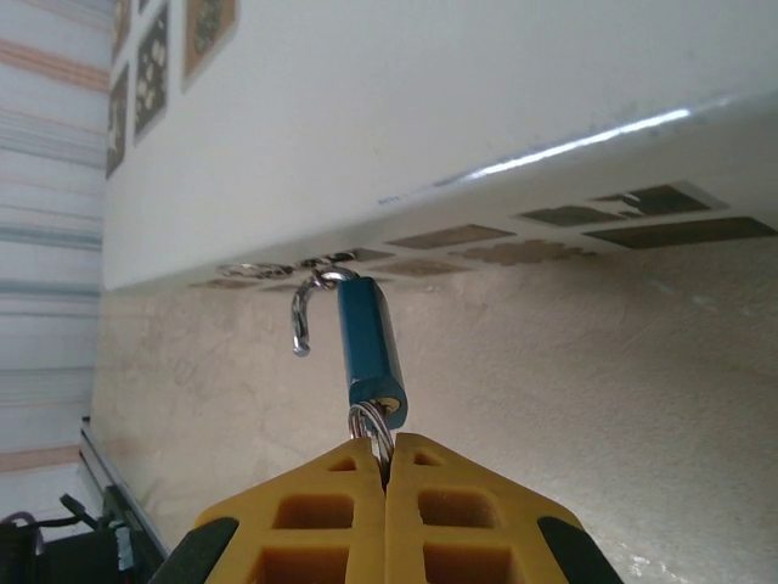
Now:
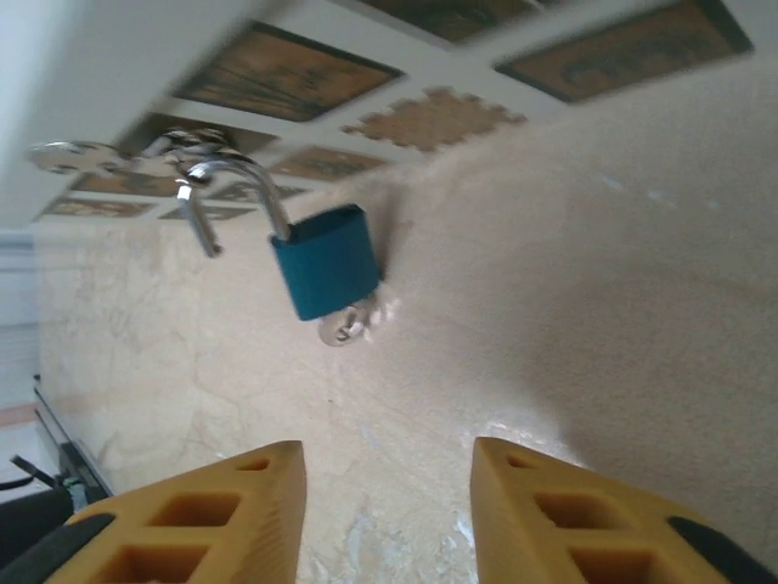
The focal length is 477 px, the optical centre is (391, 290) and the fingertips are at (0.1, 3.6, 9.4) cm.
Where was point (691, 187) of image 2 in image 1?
[728, 297]
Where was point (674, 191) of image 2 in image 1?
[714, 298]
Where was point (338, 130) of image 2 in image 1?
[444, 253]
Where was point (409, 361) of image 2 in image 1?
[479, 424]
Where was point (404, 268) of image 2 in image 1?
[478, 342]
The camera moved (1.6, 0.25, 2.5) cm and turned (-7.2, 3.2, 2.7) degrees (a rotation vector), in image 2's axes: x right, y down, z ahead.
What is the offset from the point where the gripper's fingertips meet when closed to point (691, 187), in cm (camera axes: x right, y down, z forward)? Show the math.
In image 1: (728, 297)
Lens distortion: small
With the camera's turn undone = (728, 297) rotated by (7.2, -3.2, -2.7) degrees = (691, 223)
Disparity in y = 223 - 187 = 36 px
Pixels from centre = 223 - 290 = -67 px
Depth = (focal length * move down - pixels from centre * move ahead) / disparity = (477 * 0.25 - (-67) * 2.5) / 36 = (119.25 - (-167.5)) / 36 = 286.75 / 36 = 8.0 cm
Right of the camera = (x - centre x) * depth / focal length = (691 - 391) * 8.0 / 477 = 5.0 cm
Down from the camera = (y - centre y) * depth / focal length = (187 - 290) * 8.0 / 477 = -1.7 cm
Offset = (right, down, depth) - fingertips = (5.0, -1.7, 8.0) - (0.1, 3.6, 9.4) = (4.9, -5.3, -1.4) cm
Would closing now pinch that exact spot? no
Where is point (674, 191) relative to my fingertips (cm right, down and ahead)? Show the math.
In image 1: (714, 298)
Lens distortion: small
With the camera's turn undone = (714, 298) rotated by (7.2, -3.2, -2.7) degrees = (677, 224)
Disparity in y = 224 - 191 = 33 px
Pixels from centre = 224 - 290 = -66 px
Depth = (focal length * move down - pixels from centre * move ahead) / disparity = (477 * 0.25 - (-66) * 2.5) / 33 = (119.25 - (-165)) / 33 = 284.25 / 33 = 8.6 cm
Right of the camera = (x - centre x) * depth / focal length = (674 - 391) * 8.6 / 477 = 5.1 cm
Down from the camera = (y - centre y) * depth / focal length = (191 - 290) * 8.6 / 477 = -1.8 cm
Offset = (right, down, depth) - fingertips = (5.1, -1.8, 8.6) - (0.1, 3.6, 9.4) = (5.0, -5.4, -0.8) cm
Would closing now pinch that exact spot? no
